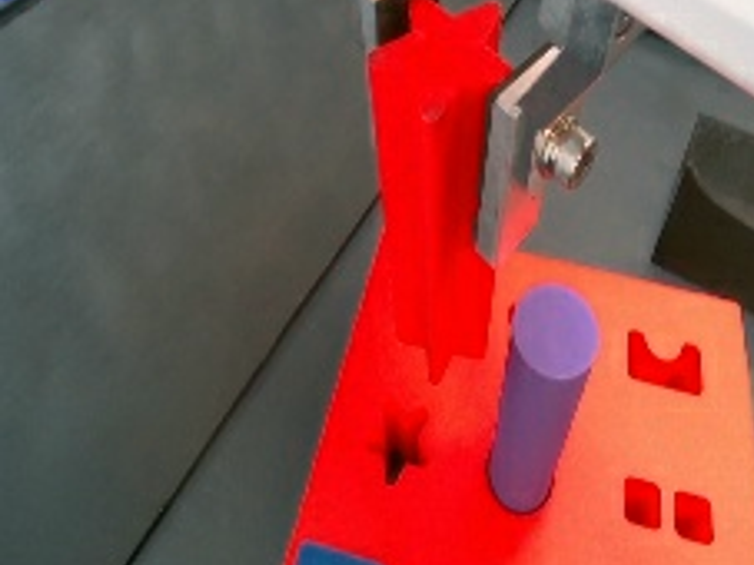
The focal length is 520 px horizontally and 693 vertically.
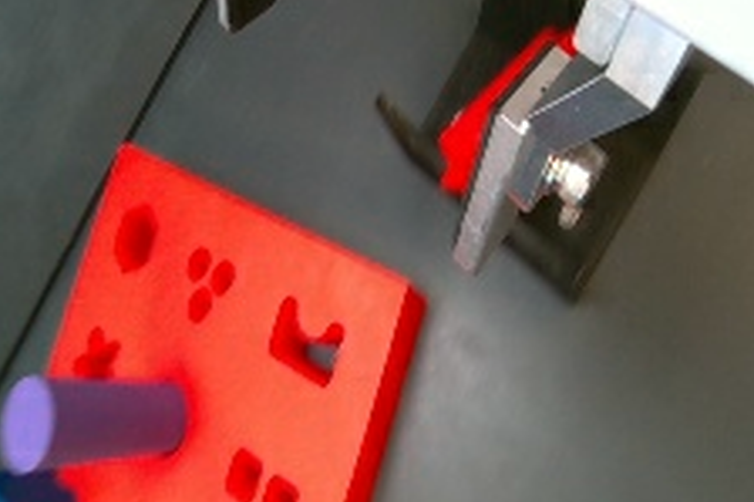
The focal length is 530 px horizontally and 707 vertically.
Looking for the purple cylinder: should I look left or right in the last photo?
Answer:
left
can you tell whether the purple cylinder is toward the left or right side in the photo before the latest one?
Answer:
right
